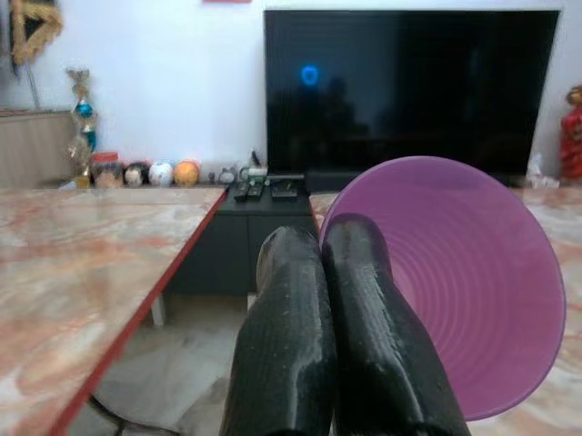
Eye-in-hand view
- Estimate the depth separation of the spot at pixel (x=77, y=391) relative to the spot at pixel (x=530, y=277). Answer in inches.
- The spot at pixel (x=77, y=391) is 7.8 inches farther back.
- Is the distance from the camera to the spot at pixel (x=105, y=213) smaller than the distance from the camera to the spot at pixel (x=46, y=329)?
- no
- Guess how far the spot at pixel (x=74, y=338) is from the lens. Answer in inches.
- Roughly 15.0 inches from the viewpoint.
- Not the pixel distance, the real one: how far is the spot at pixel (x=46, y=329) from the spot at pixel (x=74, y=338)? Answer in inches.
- I'd say 1.7 inches.
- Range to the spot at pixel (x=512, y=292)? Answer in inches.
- Estimated at 4.8 inches.
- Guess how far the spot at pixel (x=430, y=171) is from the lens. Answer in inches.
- Maybe 5.0 inches.
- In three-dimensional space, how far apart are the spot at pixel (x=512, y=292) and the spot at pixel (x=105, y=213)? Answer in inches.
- Straight line: 32.6 inches.
